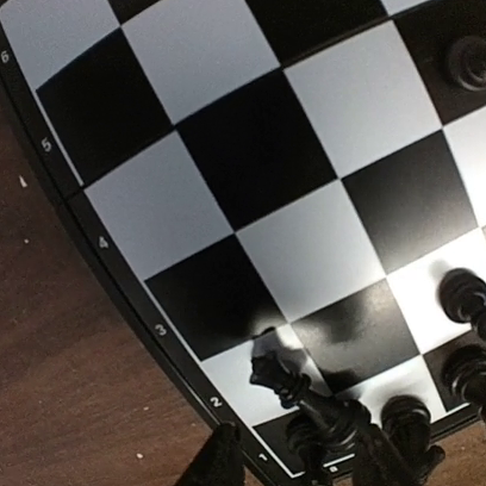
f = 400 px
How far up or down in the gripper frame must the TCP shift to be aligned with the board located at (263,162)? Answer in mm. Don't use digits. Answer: Sixty-one millimetres up.
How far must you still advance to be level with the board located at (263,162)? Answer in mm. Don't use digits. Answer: Thirty-eight millimetres.
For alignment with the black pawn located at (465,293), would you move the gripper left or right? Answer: Right.
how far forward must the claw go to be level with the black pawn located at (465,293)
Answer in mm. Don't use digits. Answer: Thirty millimetres.
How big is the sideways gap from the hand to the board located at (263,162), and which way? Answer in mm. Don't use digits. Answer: Nine millimetres left.
